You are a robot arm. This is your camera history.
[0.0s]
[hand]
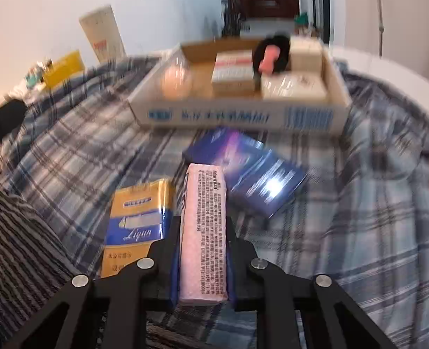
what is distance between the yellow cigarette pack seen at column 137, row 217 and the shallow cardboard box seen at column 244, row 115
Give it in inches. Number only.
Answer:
5.4
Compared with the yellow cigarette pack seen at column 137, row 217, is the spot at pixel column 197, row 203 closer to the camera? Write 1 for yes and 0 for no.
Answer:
1
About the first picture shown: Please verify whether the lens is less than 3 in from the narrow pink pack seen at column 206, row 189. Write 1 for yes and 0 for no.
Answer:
0
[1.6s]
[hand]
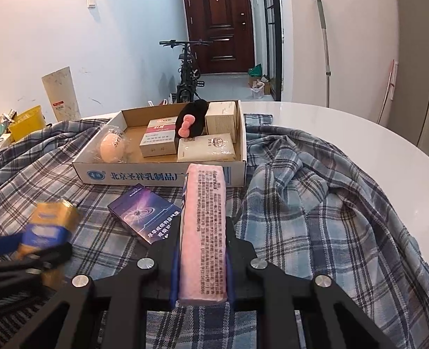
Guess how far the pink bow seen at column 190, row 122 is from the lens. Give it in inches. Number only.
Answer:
11.8
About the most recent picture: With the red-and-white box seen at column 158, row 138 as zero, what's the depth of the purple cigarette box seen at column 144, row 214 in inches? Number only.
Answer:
-4.4
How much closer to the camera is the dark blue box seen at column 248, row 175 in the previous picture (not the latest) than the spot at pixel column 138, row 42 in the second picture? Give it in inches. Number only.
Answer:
56.8
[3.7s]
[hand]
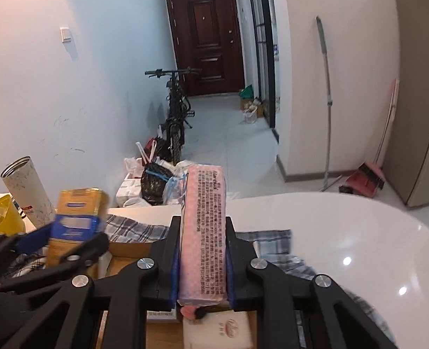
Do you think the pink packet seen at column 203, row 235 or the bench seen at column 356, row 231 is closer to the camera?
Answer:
pink packet
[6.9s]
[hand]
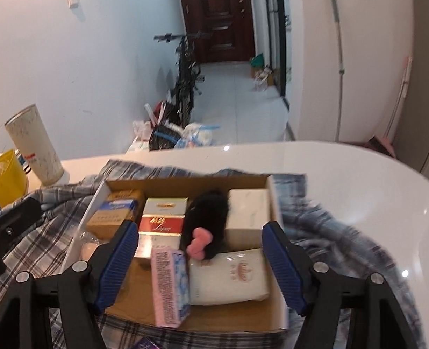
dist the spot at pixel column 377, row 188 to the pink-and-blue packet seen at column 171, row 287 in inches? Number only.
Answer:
13.6
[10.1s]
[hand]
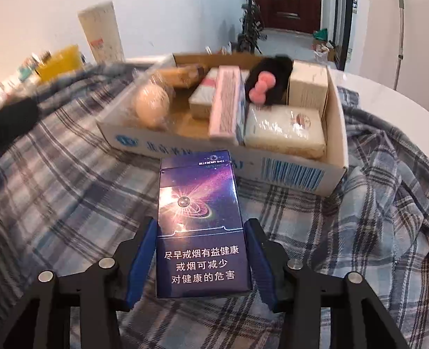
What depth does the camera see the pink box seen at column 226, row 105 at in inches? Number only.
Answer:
6.4
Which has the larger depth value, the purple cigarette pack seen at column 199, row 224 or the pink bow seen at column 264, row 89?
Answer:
pink bow
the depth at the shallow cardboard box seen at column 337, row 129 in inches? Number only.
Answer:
6.6
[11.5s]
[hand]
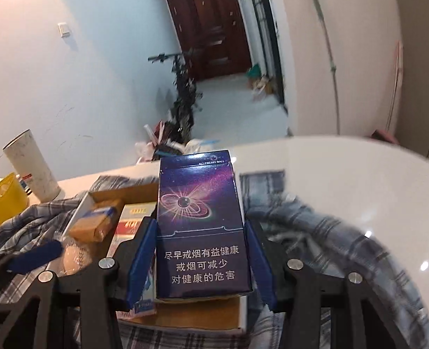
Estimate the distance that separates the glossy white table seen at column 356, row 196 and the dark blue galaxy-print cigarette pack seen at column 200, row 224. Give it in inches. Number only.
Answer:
9.7
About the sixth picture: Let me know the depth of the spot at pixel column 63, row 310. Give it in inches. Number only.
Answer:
2.1
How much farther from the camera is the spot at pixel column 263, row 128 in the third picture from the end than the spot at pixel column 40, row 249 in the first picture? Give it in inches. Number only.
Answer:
67.7
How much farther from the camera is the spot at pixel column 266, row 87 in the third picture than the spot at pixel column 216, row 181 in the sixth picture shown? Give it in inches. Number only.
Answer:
88.6
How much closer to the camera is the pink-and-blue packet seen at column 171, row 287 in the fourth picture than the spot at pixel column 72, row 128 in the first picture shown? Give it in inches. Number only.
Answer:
5.3
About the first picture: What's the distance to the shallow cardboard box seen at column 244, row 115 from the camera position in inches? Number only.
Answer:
8.1
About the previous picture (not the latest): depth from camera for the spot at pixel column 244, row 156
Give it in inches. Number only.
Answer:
6.4
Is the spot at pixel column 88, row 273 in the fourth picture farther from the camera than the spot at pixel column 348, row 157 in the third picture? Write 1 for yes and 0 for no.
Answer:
0
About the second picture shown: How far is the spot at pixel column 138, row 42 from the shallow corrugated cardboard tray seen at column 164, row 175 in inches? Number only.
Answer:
75.2
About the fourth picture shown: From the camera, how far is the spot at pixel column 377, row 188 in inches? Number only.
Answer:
11.3
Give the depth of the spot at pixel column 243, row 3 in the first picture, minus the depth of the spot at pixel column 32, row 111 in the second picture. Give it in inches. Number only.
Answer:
96.7
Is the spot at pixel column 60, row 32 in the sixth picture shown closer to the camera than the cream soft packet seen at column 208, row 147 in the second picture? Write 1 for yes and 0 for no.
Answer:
0
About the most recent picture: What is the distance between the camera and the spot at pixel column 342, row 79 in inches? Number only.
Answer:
44.2
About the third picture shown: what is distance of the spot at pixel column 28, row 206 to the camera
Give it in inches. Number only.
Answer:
12.3
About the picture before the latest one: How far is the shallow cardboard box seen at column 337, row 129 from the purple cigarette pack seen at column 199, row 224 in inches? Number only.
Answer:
5.7
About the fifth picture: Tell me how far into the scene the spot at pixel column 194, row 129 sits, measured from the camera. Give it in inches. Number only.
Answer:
9.3
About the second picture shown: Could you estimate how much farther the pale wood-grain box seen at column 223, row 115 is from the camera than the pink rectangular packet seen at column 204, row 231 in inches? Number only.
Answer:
8.2
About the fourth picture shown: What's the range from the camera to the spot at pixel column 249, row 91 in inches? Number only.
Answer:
98.2
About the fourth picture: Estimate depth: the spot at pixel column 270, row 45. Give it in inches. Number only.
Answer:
95.3
